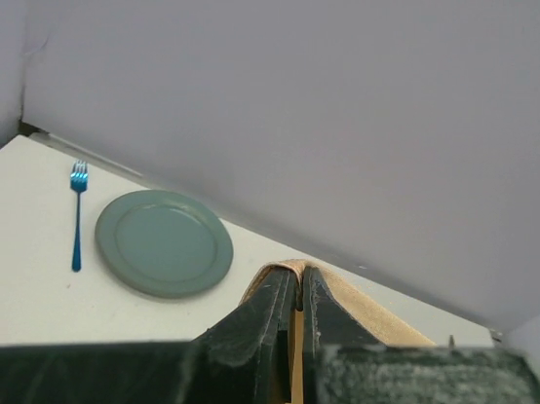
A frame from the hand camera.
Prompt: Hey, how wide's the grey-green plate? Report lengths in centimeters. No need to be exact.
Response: 22

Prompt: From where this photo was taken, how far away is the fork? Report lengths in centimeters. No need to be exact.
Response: 63

